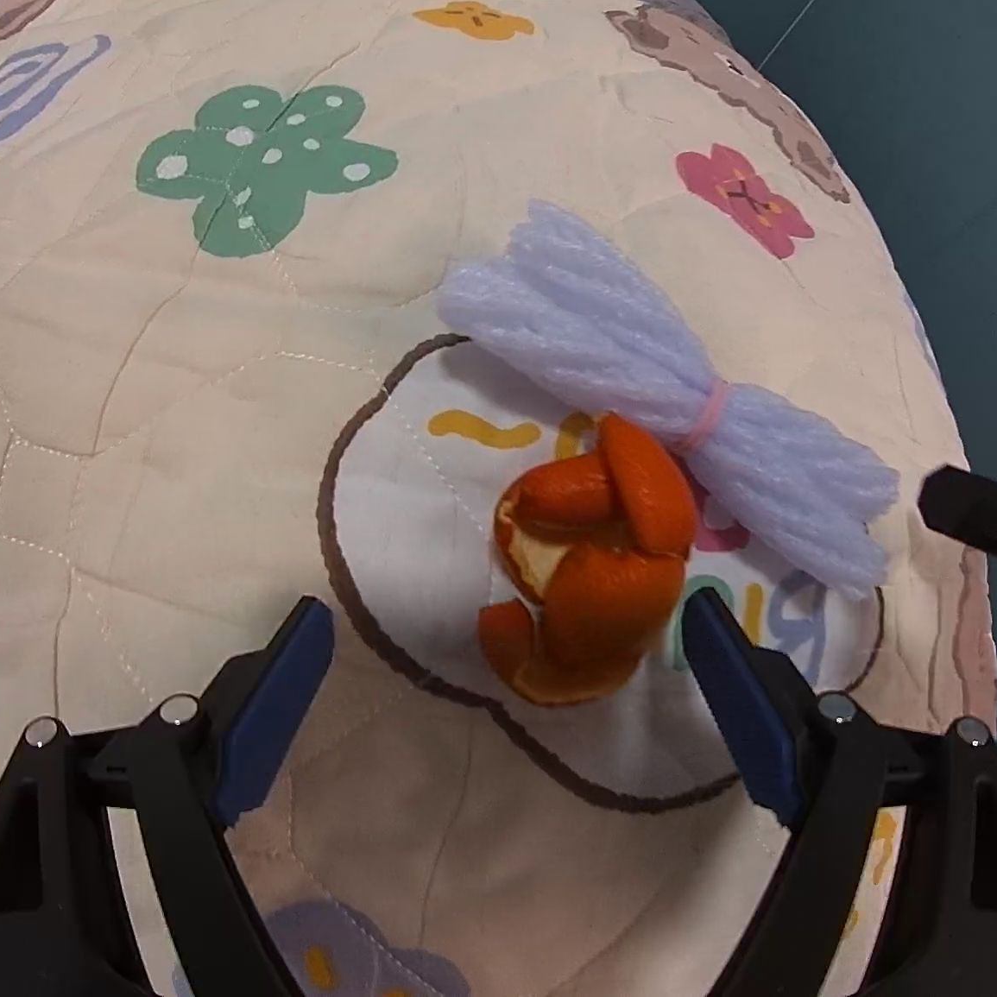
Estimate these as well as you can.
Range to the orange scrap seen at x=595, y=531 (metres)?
Roughly 0.118 metres from the viewpoint.
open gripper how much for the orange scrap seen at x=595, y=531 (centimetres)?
Close to 4.4 centimetres.
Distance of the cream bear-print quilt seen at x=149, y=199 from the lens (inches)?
Close to 5.3 inches.
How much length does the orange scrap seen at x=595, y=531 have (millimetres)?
That's around 68 millimetres.
